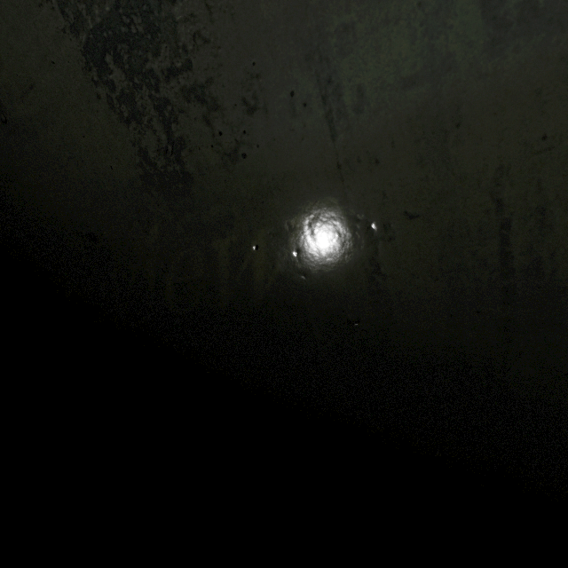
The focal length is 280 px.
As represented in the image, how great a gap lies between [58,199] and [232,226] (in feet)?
2.64

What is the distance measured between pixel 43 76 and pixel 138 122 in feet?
1.19

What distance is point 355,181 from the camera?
655 mm

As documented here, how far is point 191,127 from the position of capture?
75 cm

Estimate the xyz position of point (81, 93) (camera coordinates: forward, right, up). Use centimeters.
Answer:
(84, -60, 56)

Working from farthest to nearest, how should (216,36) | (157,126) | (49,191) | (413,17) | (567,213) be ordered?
1. (49,191)
2. (157,126)
3. (216,36)
4. (567,213)
5. (413,17)

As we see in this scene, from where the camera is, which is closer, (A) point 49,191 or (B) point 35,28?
(B) point 35,28

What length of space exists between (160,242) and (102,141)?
35 centimetres

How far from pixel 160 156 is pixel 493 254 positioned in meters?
0.90

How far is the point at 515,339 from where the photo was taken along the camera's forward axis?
2.24 ft

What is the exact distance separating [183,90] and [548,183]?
0.82 meters

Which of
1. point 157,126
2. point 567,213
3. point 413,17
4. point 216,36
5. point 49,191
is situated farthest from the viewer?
point 49,191

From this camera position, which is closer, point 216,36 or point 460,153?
point 460,153

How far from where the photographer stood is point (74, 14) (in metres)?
0.73

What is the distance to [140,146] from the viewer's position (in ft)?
2.78

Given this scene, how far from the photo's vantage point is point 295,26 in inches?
22.1

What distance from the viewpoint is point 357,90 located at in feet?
1.88

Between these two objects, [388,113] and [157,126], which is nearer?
[388,113]

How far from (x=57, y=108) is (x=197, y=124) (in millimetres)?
541

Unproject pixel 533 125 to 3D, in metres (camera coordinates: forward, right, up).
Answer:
(0.50, 0.44, 0.28)

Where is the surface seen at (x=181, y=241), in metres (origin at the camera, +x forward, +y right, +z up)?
(0.97, -0.35, 0.14)

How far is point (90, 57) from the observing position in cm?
77

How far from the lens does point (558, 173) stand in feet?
1.68
